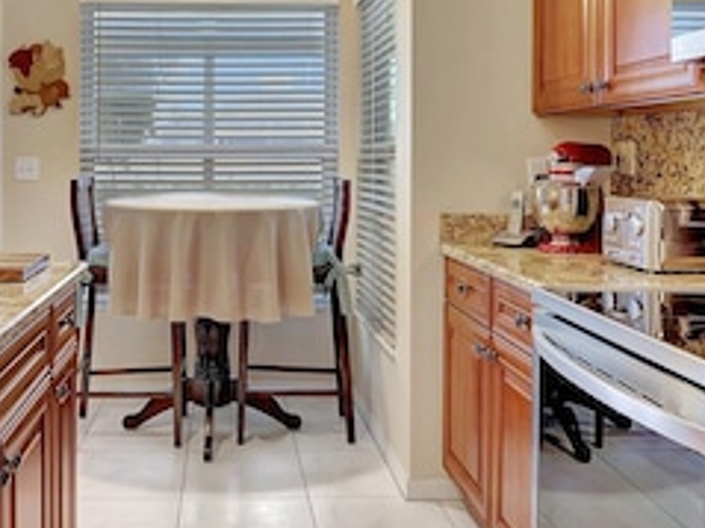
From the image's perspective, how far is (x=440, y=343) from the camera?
297 cm

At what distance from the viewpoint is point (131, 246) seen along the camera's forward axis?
3.17m

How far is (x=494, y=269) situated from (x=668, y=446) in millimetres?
966

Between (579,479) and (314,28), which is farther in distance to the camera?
(314,28)

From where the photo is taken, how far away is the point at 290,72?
4.19 meters

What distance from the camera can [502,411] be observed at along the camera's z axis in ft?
7.84

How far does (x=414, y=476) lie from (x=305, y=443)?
70 cm

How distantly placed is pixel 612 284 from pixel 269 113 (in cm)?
254

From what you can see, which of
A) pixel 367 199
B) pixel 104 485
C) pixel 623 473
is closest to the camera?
pixel 623 473

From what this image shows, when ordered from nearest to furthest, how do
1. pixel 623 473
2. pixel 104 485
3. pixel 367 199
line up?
pixel 623 473 < pixel 104 485 < pixel 367 199

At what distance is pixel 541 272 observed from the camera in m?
2.21

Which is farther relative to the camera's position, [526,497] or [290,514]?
[290,514]

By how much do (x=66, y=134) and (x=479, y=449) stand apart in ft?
8.41

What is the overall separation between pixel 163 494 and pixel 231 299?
0.73 metres

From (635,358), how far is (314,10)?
3.06 metres

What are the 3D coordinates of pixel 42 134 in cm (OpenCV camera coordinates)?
(-155, -65, 400)

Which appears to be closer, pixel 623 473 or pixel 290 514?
pixel 623 473

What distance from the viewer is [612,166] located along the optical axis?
290 cm

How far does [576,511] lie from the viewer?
1.79m

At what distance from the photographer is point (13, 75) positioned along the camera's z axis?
394cm

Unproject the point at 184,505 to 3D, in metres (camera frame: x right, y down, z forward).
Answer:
(-0.58, 0.80, 2.90)

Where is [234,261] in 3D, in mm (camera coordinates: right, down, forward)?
(-464, -20, 3215)

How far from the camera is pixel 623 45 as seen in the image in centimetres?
235
